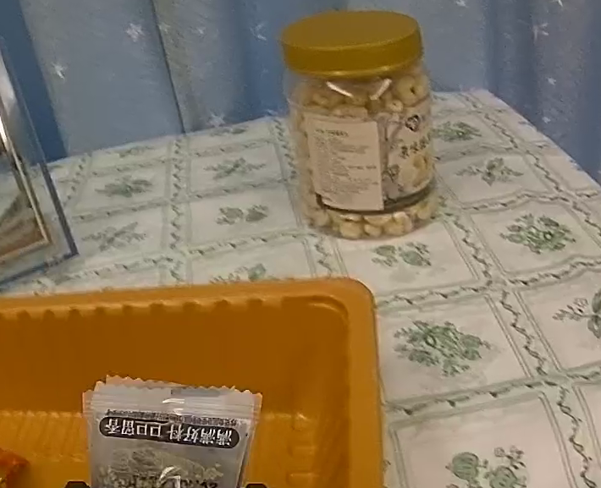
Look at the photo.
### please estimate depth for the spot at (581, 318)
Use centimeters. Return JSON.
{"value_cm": 34.9}

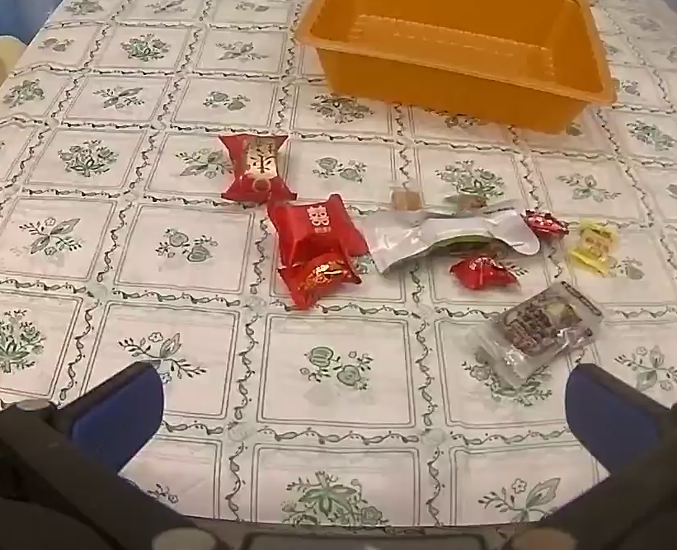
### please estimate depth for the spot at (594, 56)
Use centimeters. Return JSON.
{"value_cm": 49.3}

